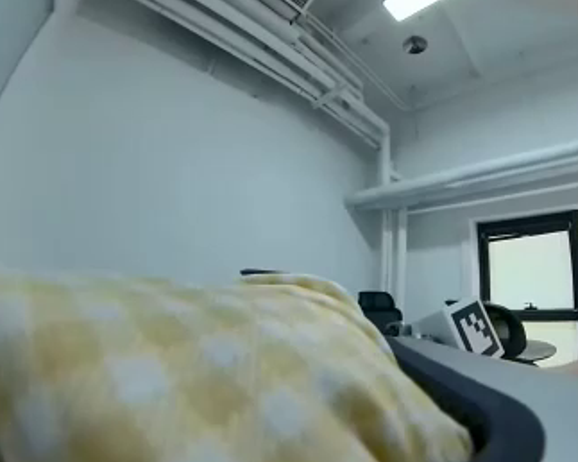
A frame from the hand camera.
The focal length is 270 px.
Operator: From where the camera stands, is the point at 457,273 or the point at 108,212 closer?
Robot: the point at 108,212
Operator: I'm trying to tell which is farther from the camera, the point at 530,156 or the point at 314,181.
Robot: the point at 314,181
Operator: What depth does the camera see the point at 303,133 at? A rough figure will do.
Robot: about 2.5 meters
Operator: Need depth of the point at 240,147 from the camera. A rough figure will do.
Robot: about 2.1 meters
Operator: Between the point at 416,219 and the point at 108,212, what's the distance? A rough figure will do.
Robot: about 2.6 meters
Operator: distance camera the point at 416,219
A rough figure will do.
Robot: about 2.6 meters
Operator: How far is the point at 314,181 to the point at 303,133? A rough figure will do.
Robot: about 0.5 meters
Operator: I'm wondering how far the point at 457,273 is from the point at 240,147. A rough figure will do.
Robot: about 2.2 meters
